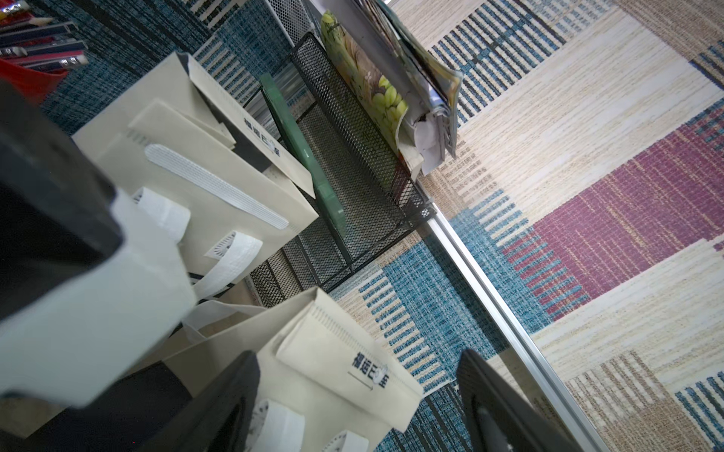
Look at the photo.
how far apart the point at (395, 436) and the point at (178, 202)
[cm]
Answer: 50.7 cm
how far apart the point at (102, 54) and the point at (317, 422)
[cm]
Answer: 53.7 cm
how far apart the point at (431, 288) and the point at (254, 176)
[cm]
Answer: 39.2 cm
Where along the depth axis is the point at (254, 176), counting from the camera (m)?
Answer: 0.151 m
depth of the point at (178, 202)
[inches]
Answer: 5.4 in
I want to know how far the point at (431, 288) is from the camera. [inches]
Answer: 18.2 in
